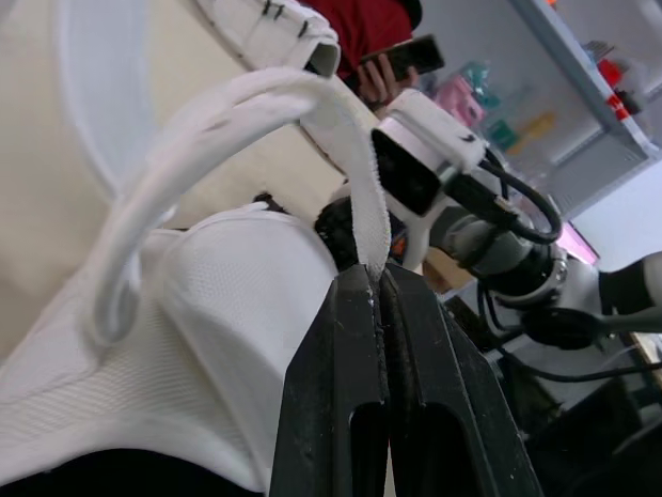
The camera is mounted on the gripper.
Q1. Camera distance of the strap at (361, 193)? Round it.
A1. About 9 cm.

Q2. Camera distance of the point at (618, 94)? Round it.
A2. About 122 cm.

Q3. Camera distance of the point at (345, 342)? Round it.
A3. About 7 cm.

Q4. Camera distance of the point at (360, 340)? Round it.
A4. About 7 cm.

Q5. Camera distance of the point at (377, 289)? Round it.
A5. About 8 cm.

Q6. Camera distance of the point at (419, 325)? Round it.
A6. About 7 cm.

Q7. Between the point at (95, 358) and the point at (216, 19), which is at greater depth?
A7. The point at (216, 19).

